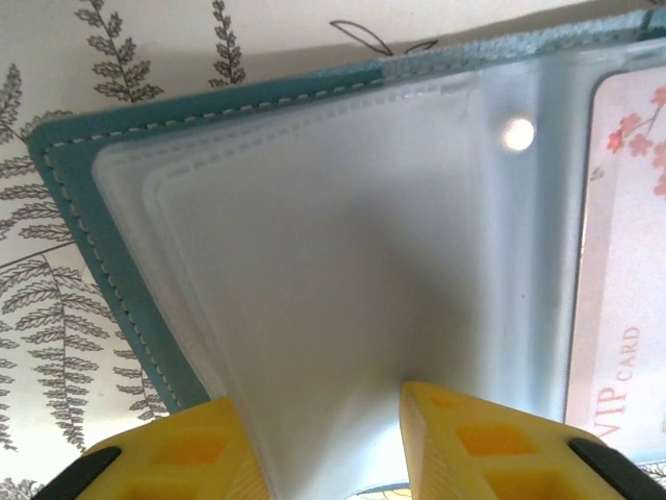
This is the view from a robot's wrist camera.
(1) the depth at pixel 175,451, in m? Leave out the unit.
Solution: 0.069
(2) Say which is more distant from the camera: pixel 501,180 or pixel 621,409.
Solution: pixel 621,409
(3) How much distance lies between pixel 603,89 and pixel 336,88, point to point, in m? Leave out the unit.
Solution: 0.047
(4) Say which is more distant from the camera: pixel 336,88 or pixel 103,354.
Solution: pixel 103,354
